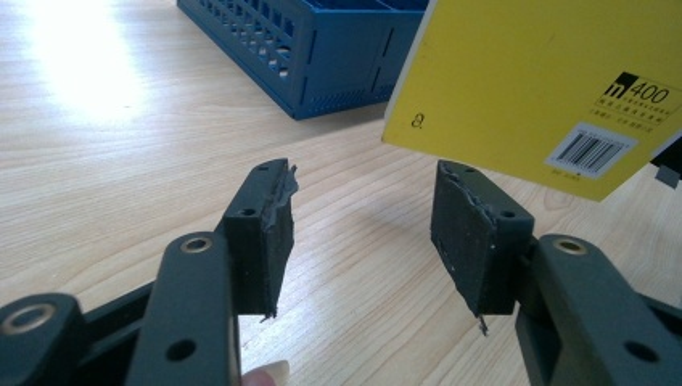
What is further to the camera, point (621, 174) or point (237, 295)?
point (621, 174)

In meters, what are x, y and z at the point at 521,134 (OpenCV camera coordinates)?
(0.100, -0.032, 0.190)

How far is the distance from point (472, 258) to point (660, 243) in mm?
305

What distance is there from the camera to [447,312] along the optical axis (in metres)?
0.19

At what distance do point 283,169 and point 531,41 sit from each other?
13.5 centimetres

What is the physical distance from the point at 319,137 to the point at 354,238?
0.10 metres

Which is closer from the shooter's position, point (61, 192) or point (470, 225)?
point (470, 225)

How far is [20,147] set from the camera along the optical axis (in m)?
0.20

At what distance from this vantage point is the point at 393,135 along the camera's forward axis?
203mm

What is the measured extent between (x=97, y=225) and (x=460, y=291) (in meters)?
0.18

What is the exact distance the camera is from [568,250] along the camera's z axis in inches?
2.80

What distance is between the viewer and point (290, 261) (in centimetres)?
18.9

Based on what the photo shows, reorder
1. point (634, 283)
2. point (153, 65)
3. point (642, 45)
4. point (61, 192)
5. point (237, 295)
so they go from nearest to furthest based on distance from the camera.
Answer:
point (237, 295) < point (642, 45) < point (61, 192) < point (634, 283) < point (153, 65)

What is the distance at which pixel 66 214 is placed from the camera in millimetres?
178

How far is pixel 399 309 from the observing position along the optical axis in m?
0.18

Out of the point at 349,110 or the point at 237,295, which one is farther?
the point at 349,110

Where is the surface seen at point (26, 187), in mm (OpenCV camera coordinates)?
(-167, -3, 184)

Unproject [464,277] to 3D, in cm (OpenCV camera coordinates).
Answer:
(3.3, 2.2, 9.2)

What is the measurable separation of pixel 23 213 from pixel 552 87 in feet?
0.89

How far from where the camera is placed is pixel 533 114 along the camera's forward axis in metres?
0.18

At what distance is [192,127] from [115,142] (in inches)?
1.96

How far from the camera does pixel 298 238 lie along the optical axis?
0.663ft

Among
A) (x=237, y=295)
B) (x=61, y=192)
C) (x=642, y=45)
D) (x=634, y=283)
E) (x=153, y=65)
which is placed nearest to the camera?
(x=237, y=295)
